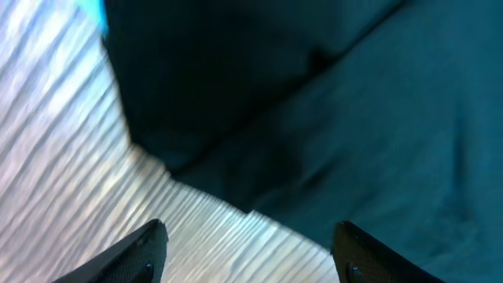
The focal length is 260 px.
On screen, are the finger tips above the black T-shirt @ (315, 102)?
No.
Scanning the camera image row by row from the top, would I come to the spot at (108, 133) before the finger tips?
Yes.
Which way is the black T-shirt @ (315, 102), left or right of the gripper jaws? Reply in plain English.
Relative to my fingers, the black T-shirt @ (315, 102) is on my right.
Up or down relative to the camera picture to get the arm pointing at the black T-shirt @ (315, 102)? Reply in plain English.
In image space, the end effector points at the black T-shirt @ (315, 102) after moving up.
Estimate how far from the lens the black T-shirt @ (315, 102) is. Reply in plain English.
Measured from the camera, the black T-shirt @ (315, 102) is 13.5 centimeters away.
